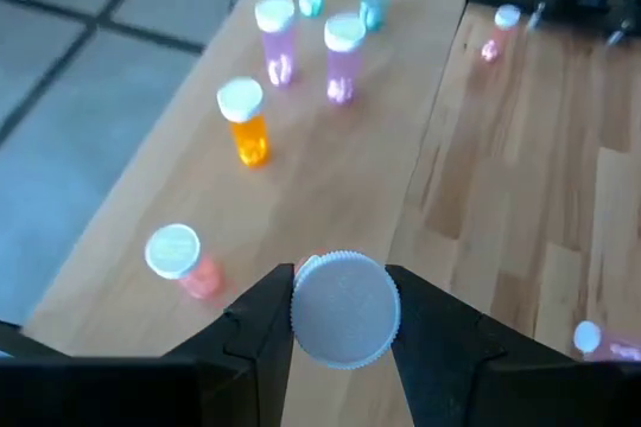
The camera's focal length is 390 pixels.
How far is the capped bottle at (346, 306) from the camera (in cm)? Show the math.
Actual size ≈ 2.8 cm
Edge pixels: (346, 250), (346, 369)
Apparent size = 369 - 250 = 119 px
Distance from the camera = focal length * actual size / apparent size = 390 * 2.8 / 119 = 9.2 cm
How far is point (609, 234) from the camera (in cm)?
40.0
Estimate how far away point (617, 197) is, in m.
0.417
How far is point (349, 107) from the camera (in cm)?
29.4
